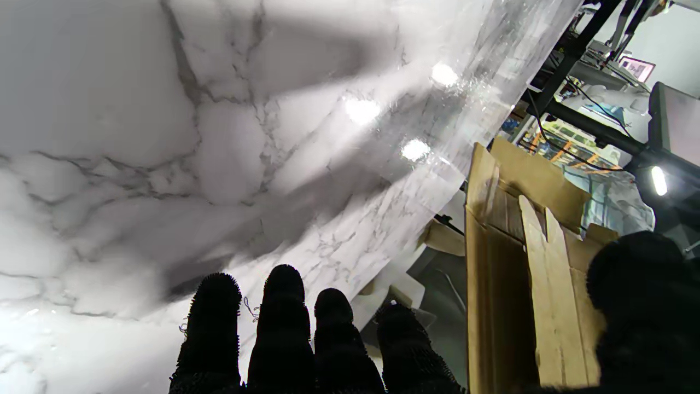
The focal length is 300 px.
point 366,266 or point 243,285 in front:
point 243,285
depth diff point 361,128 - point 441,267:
-0.944 m
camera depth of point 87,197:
0.082 m
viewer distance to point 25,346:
0.094 m
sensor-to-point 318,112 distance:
0.141 m
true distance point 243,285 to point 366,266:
0.334 m
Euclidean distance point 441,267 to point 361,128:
1.053 m
